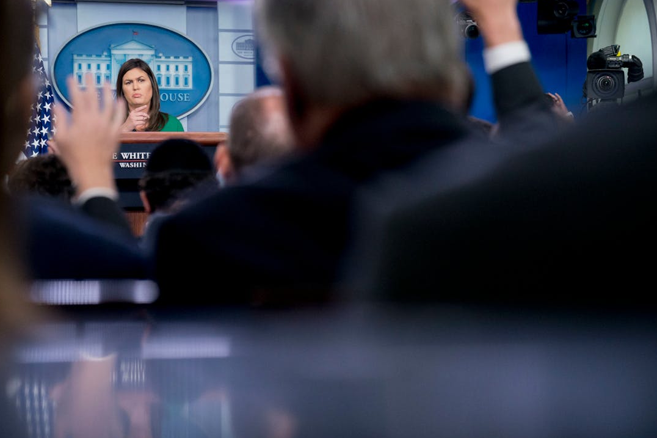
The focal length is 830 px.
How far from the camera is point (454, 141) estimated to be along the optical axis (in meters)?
0.87

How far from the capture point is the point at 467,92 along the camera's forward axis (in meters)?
1.39

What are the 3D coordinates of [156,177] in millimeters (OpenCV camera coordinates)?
(-378, -91, 1829)

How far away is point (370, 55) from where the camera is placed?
0.94 metres

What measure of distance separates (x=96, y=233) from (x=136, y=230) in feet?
8.00

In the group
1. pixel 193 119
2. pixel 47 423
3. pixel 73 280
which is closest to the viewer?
pixel 47 423

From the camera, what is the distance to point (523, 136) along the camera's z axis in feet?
3.39

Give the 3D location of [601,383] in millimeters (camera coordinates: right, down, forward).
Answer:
(68, 41, 204)

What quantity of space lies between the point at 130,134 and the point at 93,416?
11.6 ft

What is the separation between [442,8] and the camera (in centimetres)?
99

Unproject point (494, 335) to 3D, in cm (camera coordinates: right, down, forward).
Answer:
(5, 3, 24)

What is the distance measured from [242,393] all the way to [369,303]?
178 millimetres

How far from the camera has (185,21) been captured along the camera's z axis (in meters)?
8.00

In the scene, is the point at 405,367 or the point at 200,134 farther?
the point at 200,134

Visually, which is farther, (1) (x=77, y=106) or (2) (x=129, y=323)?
(1) (x=77, y=106)

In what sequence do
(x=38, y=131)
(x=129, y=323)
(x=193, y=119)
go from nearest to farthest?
1. (x=129, y=323)
2. (x=38, y=131)
3. (x=193, y=119)

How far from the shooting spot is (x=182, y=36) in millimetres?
7897

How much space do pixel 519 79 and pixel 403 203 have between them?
828mm

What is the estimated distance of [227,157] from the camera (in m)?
1.60

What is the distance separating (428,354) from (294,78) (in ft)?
2.56

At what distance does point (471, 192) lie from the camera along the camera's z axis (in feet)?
1.17

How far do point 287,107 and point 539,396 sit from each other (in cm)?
84

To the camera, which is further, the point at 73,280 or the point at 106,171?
the point at 106,171
